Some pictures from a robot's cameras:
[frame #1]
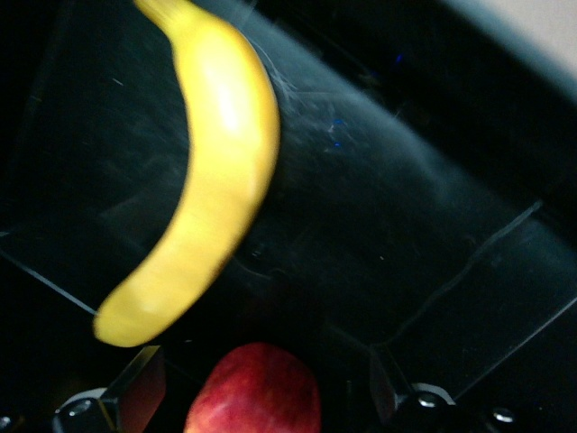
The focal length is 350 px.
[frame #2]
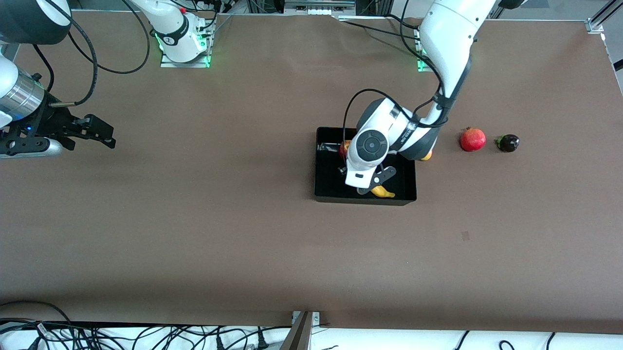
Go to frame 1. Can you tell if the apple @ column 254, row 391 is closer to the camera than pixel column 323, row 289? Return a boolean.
True
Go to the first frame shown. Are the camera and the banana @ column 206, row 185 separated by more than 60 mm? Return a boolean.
True
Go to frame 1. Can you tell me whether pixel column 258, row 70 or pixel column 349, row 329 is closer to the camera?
Pixel column 258, row 70
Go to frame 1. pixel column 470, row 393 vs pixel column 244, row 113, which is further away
Pixel column 470, row 393
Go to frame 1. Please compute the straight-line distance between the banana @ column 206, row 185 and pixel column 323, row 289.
93 mm
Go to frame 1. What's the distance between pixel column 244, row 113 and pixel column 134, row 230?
111 mm
